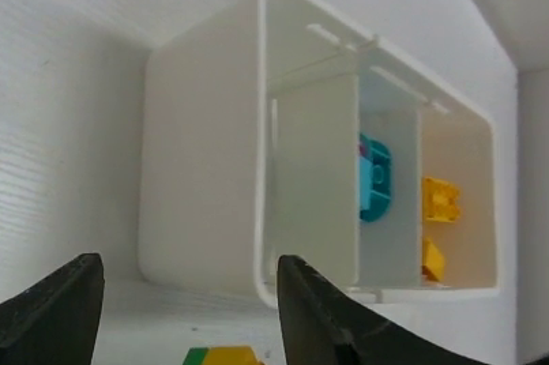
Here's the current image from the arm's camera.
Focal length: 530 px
- How far is the fingertip position from the white tray at <202, 187>?
- about 9.6 cm
